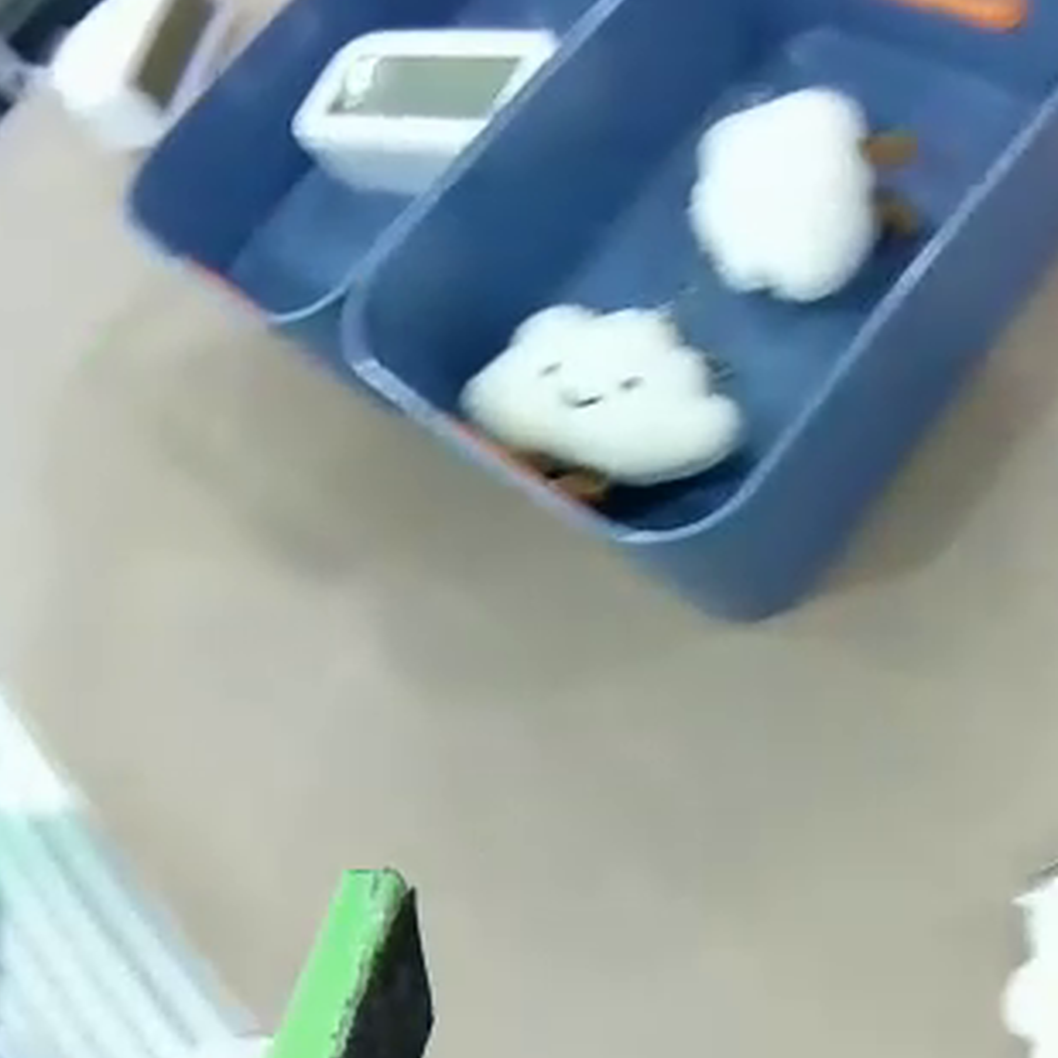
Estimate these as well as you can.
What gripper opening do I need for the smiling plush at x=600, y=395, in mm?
98 millimetres
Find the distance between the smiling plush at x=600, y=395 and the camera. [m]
0.453 metres
